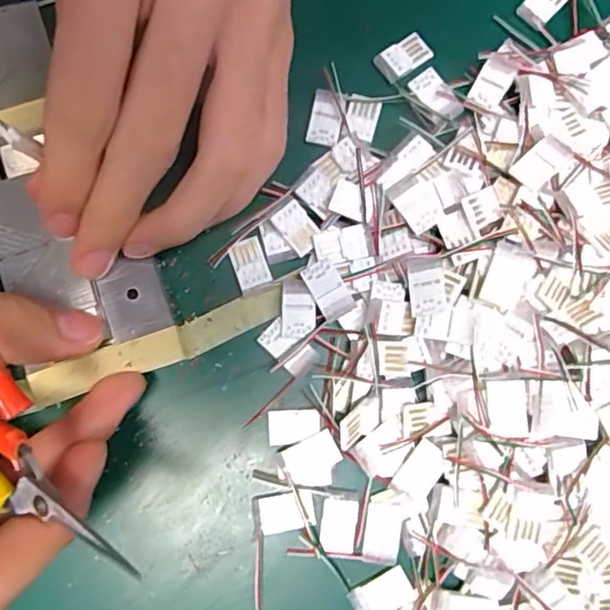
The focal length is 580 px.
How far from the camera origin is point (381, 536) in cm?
19.0

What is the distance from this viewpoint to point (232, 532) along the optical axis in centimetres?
19.1

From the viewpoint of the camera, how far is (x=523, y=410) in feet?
0.587

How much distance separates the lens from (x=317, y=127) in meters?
0.207

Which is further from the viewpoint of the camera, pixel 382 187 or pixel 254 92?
pixel 382 187

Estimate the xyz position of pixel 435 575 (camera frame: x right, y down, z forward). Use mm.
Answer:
(42, 88, 188)

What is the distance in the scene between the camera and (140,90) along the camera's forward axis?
0.151 m

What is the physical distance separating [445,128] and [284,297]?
0.275ft

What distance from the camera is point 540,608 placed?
0.178 m

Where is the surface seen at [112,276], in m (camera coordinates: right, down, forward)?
(-0.063, -0.009, 0.190)

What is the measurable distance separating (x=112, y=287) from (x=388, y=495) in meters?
0.113

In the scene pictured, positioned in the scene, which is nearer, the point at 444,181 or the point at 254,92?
the point at 254,92

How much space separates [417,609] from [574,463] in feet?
0.224

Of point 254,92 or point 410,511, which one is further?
point 410,511

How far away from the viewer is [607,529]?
179mm

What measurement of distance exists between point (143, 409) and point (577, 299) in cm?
14.6

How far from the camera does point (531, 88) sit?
0.658ft

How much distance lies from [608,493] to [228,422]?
0.122 meters

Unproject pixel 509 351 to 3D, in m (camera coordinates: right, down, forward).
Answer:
(0.065, 0.015, 0.184)

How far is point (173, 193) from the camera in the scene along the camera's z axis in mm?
171

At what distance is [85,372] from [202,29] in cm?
10.9
